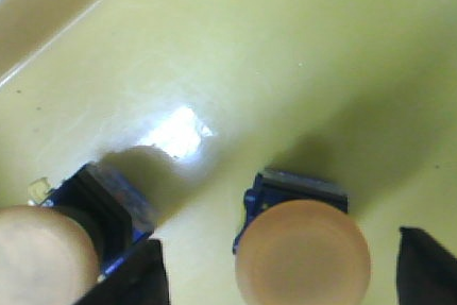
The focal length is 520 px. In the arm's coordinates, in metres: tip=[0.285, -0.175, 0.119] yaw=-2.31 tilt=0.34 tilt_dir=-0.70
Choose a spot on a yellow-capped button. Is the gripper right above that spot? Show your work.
Yellow-capped button: pixel (303, 264)
Spot straight below the gripper: (292, 243)
Offset right in the image ≈ 0.003 m
Offset up in the image ≈ -0.006 m
Image right, in the arm's axes = (cos(yaw), sin(yaw)) = (cos(-2.31), sin(-2.31)) = (-0.674, -0.739)
Image up, in the arm's axes = (-sin(yaw), cos(yaw)) = (0.739, -0.674)
Move = offset right × image right + offset up × image up = 0.003 × (-0.674, -0.739) + (-0.006) × (0.739, -0.674) = (-0.006, 0.002) m
Goal = tip + move = (0.285, -0.175) + (-0.006, 0.002) = (0.279, -0.173) m
Length of the move = √((-0.006)² + 0.002²) = 0.006 m
Lined up (within 0.02 m)? 0.006 < 0.02, so yes
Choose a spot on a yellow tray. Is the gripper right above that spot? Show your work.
Yellow tray: pixel (399, 29)
Spot straight below the gripper: (292, 243)
Offset right in the image ≈ 0.046 m
Offset up in the image ≈ 0.072 m
Image right, in the arm's axes = (cos(yaw), sin(yaw)) = (cos(-2.31), sin(-2.31)) = (-0.674, -0.739)
Image up, in the arm's axes = (-sin(yaw), cos(yaw)) = (0.739, -0.674)
Move = offset right × image right + offset up × image up = 0.046 × (-0.674, -0.739) + 0.072 × (0.739, -0.674) = (0.022, -0.083) m
Goal = tip + move = (0.285, -0.175) + (0.022, -0.083) = (0.307, -0.258) m
Length of the move = √(0.022² + (-0.083)²) = 0.086 m
Lined up (within 0.02 m)? 0.086 ≥ 0.02, so no
